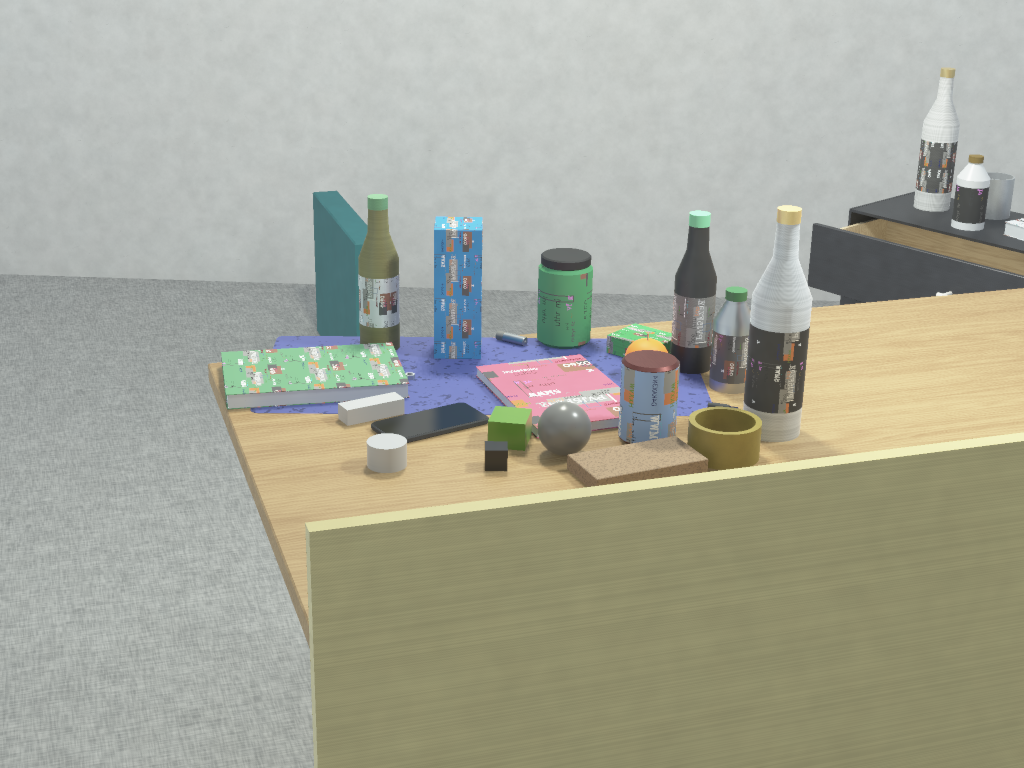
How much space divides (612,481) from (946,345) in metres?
0.772

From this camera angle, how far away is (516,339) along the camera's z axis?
226.5cm

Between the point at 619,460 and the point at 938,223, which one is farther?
the point at 938,223

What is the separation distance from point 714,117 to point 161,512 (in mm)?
2326

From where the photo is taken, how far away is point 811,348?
7.485 feet

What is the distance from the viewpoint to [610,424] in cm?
197.5

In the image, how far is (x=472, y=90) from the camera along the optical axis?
4873 mm

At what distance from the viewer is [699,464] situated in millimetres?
1837

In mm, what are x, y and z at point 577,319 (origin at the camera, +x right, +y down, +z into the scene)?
(98, -96, 2240)

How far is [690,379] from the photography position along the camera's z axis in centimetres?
214.9

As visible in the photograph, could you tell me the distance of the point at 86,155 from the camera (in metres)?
5.020

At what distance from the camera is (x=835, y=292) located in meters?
3.166

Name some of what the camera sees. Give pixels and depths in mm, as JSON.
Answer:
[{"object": "block", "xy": [496, 456], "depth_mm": 1838}, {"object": "can", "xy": [648, 396], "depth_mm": 1888}]

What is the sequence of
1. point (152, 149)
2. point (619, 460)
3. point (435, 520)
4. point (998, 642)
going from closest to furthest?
1. point (435, 520)
2. point (998, 642)
3. point (619, 460)
4. point (152, 149)

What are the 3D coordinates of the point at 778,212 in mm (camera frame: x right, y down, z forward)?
(332, -214, 1867)

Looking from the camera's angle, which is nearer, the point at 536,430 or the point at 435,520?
the point at 435,520

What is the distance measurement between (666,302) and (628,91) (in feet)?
2.324

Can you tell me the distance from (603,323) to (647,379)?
2935mm
